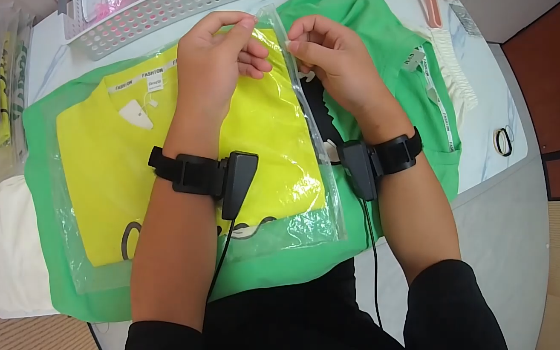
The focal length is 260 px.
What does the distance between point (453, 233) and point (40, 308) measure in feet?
1.95

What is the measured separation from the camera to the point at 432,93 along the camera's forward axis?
32.5 cm

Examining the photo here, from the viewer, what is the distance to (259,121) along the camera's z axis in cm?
29.8

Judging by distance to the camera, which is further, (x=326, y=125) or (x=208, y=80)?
(x=326, y=125)

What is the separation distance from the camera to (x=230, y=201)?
0.25 m

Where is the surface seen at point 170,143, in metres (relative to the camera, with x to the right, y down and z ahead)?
(-0.098, -0.030, 0.224)

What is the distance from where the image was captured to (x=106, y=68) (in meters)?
0.28

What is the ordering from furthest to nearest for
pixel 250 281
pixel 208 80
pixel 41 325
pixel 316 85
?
pixel 41 325, pixel 316 85, pixel 250 281, pixel 208 80

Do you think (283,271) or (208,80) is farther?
(283,271)

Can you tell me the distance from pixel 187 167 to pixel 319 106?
182 millimetres

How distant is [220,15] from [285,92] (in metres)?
0.11

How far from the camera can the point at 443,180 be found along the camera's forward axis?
0.33 m

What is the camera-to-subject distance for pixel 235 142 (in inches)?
11.78

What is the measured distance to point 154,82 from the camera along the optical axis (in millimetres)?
285

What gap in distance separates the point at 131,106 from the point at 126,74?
52mm

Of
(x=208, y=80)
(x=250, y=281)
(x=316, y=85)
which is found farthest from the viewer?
(x=316, y=85)

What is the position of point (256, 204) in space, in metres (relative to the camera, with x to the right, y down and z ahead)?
(-0.026, 0.033, 0.291)

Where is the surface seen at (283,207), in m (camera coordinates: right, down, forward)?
(0.004, 0.036, 0.290)

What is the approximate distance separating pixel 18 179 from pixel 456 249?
24.42 inches

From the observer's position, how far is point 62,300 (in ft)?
0.81

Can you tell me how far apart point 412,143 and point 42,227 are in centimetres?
49.9

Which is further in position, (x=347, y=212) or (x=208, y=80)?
(x=347, y=212)

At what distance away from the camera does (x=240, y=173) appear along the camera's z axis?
25.2 centimetres
